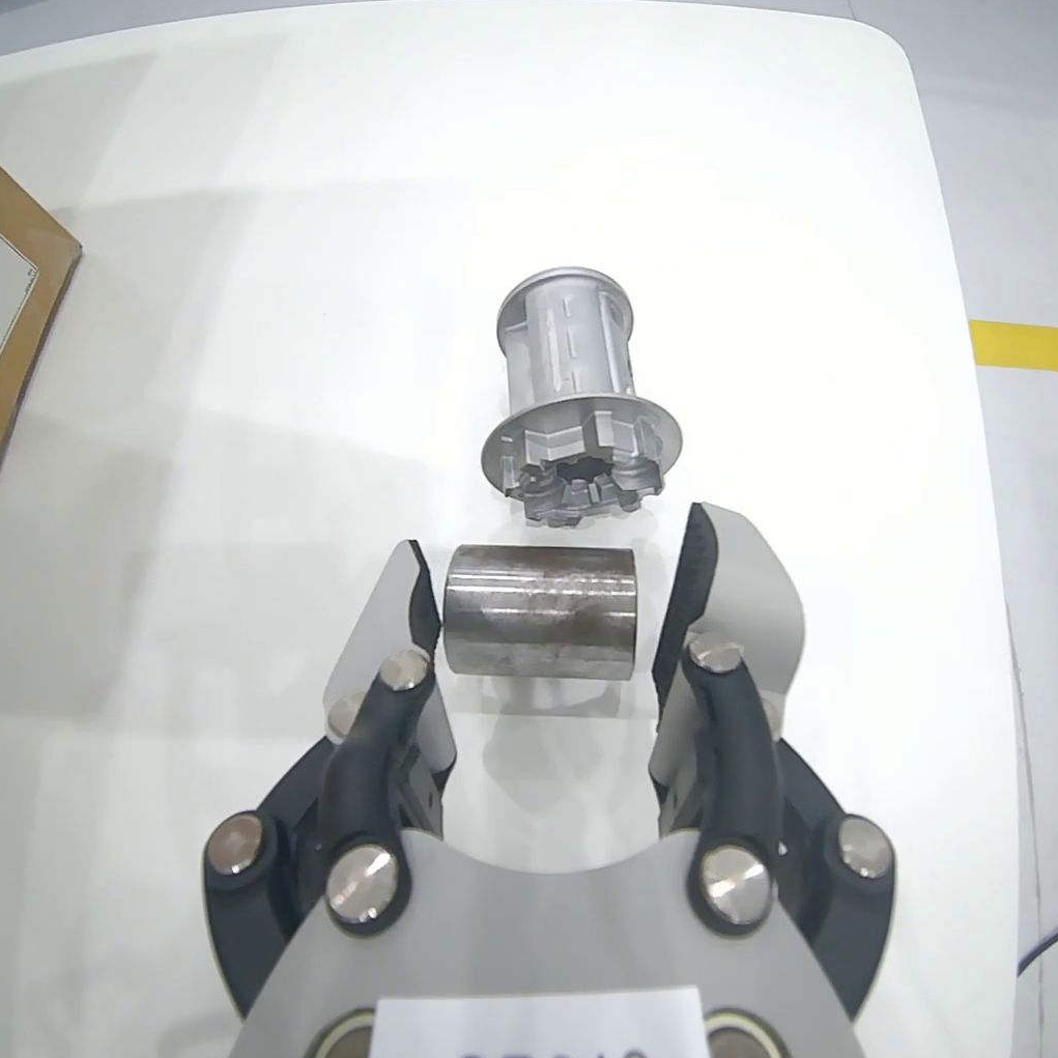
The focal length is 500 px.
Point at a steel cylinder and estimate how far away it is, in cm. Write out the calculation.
Position in the image: (540, 608)
Opposite edges: (537, 677), (541, 547)
Span in the image = sqrt((541 - 537)**2 + (677 - 547)**2) = 130 px
Real span ~ 3.3 cm
Distance from the camera = focal length * real span / span in the image = 500 * 3.3 / 130 = 12.7 cm
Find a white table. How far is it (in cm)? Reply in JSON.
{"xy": [651, 181], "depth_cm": 21.4}
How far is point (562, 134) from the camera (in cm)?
22.3
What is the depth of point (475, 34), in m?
0.243
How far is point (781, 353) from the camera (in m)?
0.191
